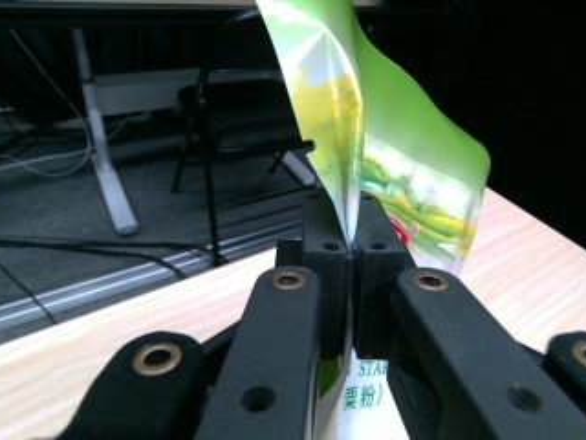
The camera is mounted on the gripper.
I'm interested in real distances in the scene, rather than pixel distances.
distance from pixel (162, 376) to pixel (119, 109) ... 177 centimetres.
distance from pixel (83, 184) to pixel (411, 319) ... 186 centimetres.
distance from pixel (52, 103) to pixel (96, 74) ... 34 centimetres.
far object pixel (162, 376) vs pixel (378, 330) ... Pixel (378, 330).
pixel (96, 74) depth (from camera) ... 171 centimetres.
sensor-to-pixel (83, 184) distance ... 170 centimetres.
